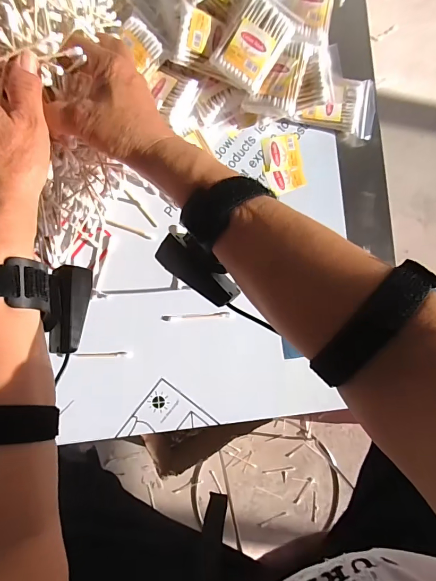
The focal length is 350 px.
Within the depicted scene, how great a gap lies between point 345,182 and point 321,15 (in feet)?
0.580

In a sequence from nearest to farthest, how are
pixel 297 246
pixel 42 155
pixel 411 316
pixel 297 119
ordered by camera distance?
1. pixel 411 316
2. pixel 297 246
3. pixel 42 155
4. pixel 297 119

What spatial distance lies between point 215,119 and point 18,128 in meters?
0.226

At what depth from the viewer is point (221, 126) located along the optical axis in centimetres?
41.0

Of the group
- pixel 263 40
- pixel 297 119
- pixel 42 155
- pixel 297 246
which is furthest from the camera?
pixel 297 119

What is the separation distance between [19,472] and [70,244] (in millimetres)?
254

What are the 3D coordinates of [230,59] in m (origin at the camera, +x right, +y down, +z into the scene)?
(0.013, -0.231, 0.362)

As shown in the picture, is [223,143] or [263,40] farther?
[223,143]

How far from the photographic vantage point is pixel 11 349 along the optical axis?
21.4 cm

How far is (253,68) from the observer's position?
36.8 cm

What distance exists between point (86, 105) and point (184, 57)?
0.163m

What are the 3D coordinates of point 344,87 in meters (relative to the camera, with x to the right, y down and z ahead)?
(0.142, -0.228, 0.408)

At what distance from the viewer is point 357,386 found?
19.3cm

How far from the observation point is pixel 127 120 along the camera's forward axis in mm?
256

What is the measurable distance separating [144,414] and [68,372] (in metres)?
0.095

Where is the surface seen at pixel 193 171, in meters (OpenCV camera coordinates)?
(-0.017, -0.080, 0.242)

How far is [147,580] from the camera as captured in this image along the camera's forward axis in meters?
0.345

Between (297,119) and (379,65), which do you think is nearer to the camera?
(297,119)

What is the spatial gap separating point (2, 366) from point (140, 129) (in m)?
0.181

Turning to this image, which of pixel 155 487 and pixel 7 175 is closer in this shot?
pixel 7 175

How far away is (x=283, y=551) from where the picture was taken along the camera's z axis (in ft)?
1.446

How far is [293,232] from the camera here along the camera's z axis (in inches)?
8.29

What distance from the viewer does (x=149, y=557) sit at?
35.5 cm
